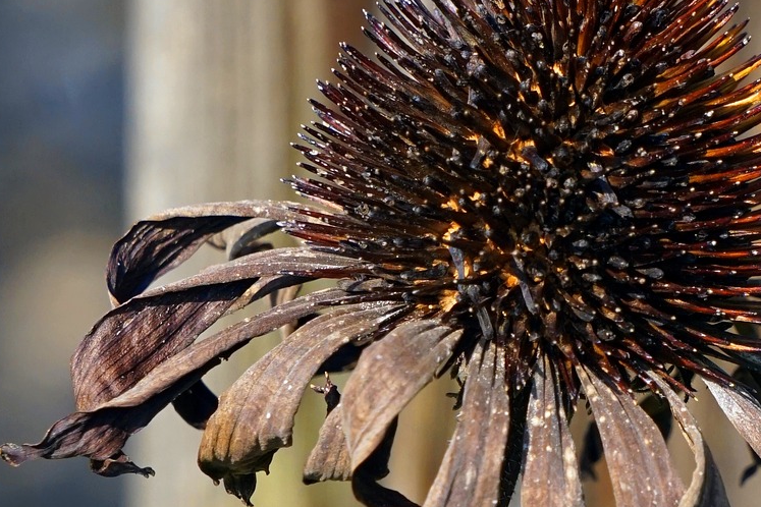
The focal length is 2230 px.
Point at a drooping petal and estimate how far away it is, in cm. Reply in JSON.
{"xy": [152, 392], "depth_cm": 13.7}
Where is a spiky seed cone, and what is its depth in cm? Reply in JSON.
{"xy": [562, 148], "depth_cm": 14.6}
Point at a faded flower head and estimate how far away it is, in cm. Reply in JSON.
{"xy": [548, 296], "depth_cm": 14.3}
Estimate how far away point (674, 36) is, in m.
0.150
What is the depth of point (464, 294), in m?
0.141
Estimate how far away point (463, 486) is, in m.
0.128
